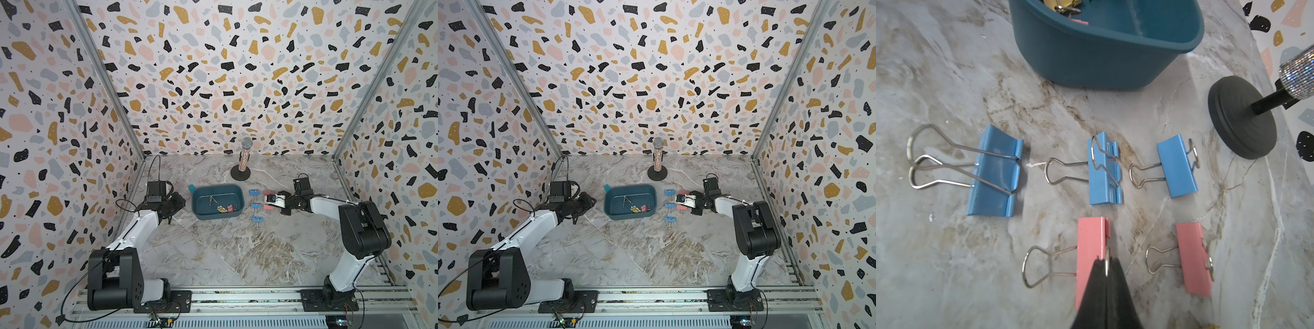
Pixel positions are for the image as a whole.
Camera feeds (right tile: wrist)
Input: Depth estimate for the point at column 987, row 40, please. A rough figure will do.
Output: 16 centimetres
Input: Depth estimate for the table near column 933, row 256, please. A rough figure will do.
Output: 11 centimetres
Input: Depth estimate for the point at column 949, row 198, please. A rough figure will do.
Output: 12 centimetres
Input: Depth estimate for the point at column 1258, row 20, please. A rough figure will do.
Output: 36 centimetres
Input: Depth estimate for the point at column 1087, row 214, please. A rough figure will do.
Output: 14 centimetres
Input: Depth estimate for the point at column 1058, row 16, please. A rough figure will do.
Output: 10 centimetres
